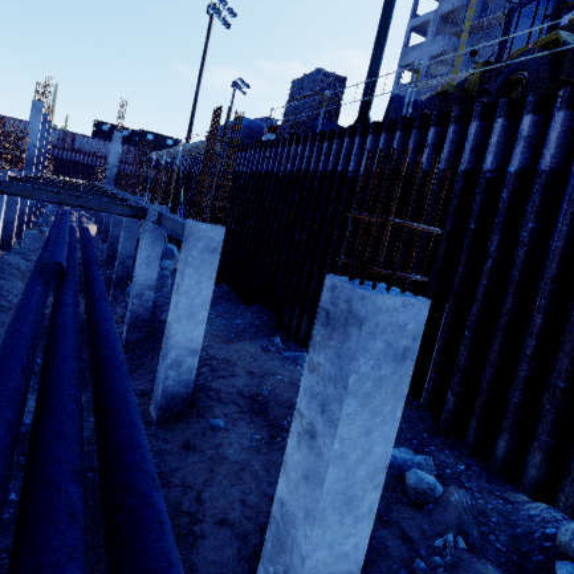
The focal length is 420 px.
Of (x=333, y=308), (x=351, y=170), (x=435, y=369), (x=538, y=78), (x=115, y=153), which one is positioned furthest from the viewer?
(x=115, y=153)

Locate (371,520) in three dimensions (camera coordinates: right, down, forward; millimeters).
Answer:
(680, 1949, 3918)

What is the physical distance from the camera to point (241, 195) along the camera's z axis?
17.7m

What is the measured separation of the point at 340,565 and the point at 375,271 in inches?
98.8

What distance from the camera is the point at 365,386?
3.52 m

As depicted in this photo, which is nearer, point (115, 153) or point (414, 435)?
point (414, 435)

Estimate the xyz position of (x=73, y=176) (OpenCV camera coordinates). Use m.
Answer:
(-26.57, -13.72, 48.71)

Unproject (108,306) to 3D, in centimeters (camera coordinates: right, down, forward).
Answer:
(-478, 51, 1083)

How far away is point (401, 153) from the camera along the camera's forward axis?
9.80m

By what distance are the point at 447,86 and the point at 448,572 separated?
41.3 feet

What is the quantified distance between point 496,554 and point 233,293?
40.8 feet

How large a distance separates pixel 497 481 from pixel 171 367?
18.2ft

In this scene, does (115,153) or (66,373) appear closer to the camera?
(66,373)

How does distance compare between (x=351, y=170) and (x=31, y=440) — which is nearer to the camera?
(x=31, y=440)

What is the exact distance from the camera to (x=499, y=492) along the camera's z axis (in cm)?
671

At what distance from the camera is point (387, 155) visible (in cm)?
1022

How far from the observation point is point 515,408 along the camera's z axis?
23.2 feet

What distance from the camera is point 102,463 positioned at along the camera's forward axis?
5.24m

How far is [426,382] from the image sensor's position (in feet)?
28.4

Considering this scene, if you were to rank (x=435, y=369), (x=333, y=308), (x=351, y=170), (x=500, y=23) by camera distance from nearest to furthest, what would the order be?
(x=333, y=308), (x=435, y=369), (x=351, y=170), (x=500, y=23)

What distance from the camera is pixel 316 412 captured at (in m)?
3.76

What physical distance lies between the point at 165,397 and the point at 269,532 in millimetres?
4543

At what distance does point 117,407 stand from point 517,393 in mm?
5991
